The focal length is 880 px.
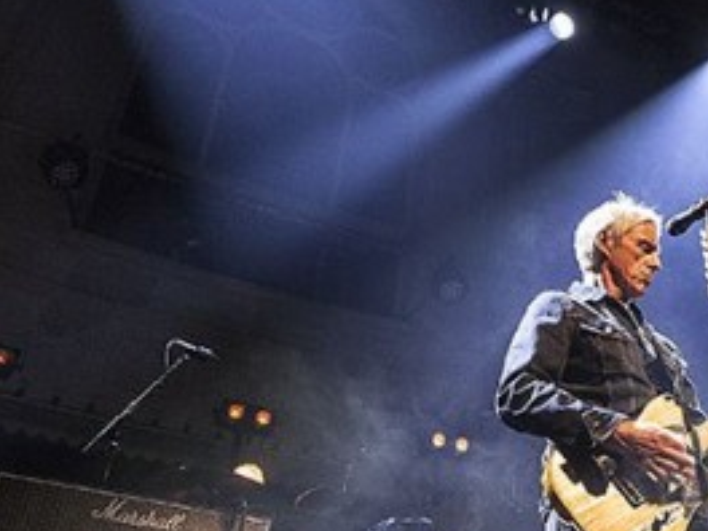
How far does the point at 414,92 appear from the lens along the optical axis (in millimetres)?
10435

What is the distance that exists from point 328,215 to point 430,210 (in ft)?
4.09

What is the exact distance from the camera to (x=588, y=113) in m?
10.9

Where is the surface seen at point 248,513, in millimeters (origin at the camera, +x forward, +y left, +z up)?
(3012, 329, -844)

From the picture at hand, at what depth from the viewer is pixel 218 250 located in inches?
344

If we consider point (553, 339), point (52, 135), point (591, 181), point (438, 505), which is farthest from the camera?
point (591, 181)

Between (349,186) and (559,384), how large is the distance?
705cm

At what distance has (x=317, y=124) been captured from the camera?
10042mm

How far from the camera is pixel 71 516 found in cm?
278

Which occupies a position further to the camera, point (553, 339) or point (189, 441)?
point (189, 441)

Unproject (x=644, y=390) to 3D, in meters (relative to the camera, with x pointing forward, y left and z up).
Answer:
(2.93, -1.03, -0.44)

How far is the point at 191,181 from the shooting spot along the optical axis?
8.90m

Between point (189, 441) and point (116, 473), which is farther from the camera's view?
point (189, 441)

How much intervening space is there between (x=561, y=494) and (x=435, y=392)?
604 cm

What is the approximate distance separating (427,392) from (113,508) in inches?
240

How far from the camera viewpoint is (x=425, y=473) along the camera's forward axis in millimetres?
7505

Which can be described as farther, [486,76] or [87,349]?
[486,76]

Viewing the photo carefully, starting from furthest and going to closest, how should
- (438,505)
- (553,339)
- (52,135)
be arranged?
(52,135) > (438,505) > (553,339)

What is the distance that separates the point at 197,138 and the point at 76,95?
1136 millimetres

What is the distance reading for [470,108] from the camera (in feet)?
34.9

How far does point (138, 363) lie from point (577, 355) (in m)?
5.76

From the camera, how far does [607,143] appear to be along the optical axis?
10.7m

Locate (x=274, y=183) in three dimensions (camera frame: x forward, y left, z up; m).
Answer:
(9.40, 0.71, 0.81)
